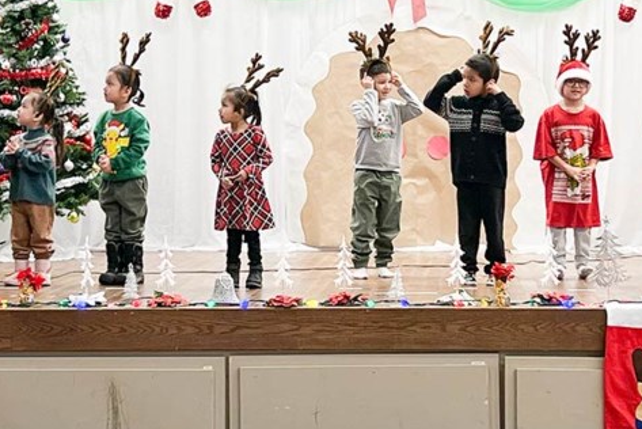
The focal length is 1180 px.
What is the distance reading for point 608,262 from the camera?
17.2ft

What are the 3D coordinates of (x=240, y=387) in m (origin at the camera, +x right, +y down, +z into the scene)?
(-0.30, 0.64, 4.45)

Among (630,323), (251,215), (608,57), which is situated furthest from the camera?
(608,57)

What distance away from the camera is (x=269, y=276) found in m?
5.94

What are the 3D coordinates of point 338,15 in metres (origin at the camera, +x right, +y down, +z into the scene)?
(0.11, -1.29, 7.60)

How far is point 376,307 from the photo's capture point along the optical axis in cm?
445

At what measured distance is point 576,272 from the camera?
6.04 meters

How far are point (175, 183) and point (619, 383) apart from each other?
4.03m

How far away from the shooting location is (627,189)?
24.5 feet

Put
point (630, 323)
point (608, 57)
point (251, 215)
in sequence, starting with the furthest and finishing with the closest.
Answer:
point (608, 57) → point (251, 215) → point (630, 323)

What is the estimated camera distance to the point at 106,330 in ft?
14.7

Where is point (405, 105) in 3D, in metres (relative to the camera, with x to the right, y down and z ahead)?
(0.41, -0.54, 5.79)

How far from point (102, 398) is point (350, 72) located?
12.2ft

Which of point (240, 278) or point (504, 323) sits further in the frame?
point (240, 278)

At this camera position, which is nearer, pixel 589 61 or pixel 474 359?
pixel 474 359

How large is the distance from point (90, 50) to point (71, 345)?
349 cm

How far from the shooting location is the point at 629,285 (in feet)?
18.3

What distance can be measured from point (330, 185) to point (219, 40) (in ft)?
3.88

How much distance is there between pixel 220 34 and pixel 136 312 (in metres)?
3.45

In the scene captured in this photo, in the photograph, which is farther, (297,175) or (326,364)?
(297,175)

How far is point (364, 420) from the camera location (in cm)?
440

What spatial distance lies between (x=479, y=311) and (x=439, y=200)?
335 centimetres

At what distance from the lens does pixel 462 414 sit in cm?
439
